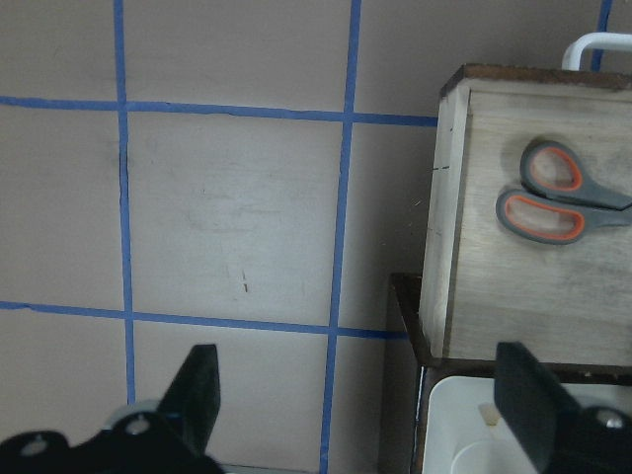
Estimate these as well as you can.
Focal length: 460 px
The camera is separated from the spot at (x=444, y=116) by 34.6 cm.
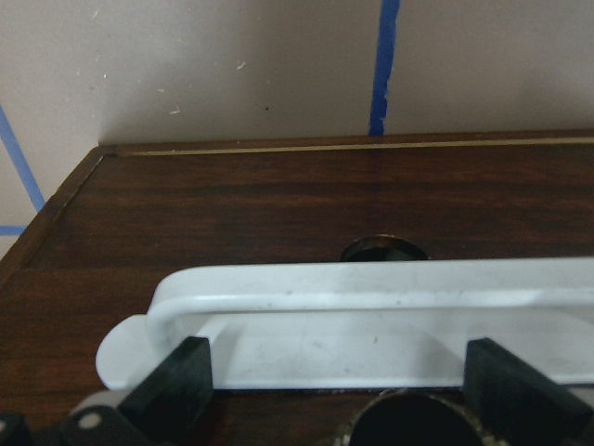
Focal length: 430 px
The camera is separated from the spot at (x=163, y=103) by 26.7 cm.
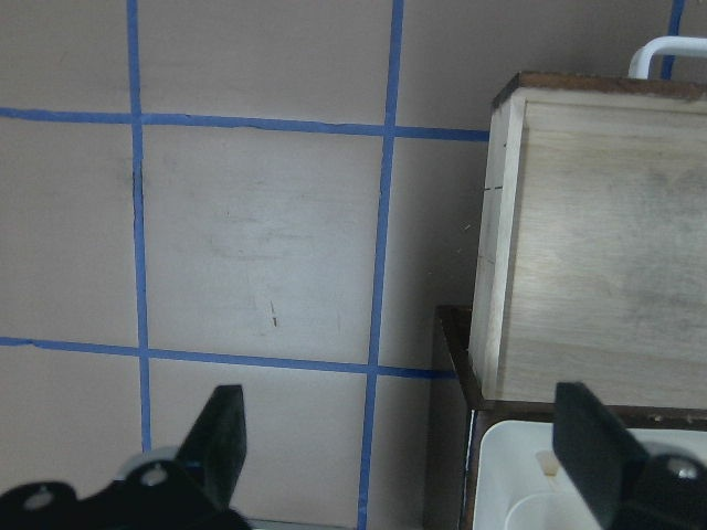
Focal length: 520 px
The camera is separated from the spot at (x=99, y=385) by 55.1 cm.
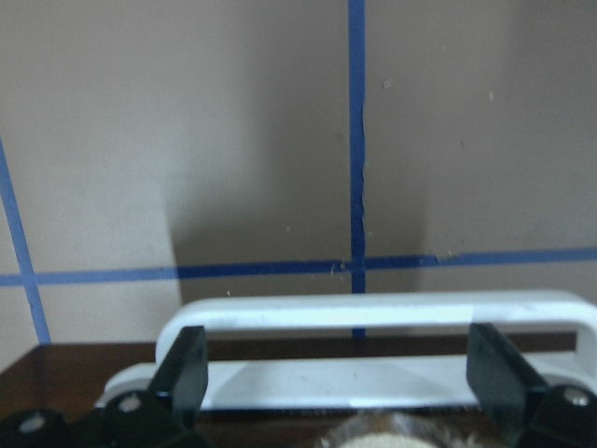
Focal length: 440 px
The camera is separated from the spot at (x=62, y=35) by 27.0 cm.
